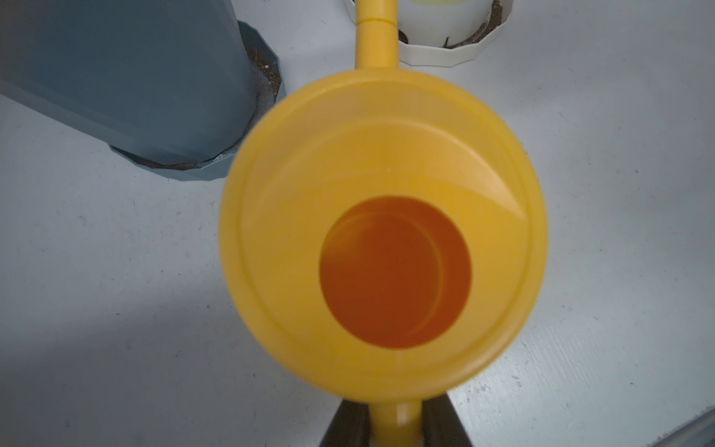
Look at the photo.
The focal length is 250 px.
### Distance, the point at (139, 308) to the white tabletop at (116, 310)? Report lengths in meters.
0.016

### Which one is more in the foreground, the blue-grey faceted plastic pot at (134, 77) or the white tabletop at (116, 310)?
blue-grey faceted plastic pot

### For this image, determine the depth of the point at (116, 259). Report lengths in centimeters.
18.7

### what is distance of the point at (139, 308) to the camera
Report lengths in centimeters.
17.9

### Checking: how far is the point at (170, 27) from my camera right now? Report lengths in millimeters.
118

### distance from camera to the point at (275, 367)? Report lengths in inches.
6.7

